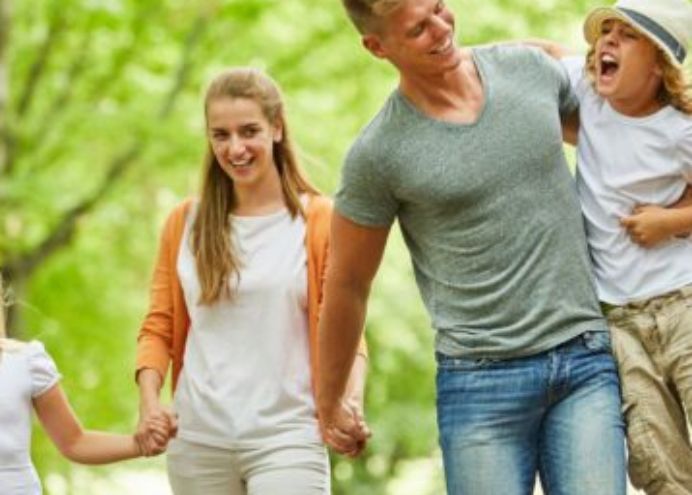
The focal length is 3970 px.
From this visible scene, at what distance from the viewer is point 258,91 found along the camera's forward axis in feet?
36.6

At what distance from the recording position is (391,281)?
168ft

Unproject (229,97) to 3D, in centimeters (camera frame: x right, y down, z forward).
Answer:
(-33, -42, 1110)

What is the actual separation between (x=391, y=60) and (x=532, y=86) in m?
0.37

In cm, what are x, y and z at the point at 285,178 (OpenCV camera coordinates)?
(-17, -20, 1141)

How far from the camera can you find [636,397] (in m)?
9.96

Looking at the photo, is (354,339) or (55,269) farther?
(55,269)

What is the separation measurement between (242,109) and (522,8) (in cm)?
2242

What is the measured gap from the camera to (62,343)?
1582 inches

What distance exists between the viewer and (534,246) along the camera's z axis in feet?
32.0

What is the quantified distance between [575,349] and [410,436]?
43243 mm

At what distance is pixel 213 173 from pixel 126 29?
98.8 ft

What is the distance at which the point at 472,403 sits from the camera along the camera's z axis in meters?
9.94

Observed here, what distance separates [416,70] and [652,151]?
65cm

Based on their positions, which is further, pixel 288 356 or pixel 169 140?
pixel 169 140

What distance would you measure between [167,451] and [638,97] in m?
1.94

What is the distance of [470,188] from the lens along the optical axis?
9752 mm

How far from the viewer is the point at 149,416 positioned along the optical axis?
1095cm

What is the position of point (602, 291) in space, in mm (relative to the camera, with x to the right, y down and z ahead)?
(653, 111, 10118)

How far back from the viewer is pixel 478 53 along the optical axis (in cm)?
1028

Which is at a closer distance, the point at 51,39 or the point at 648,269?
the point at 648,269
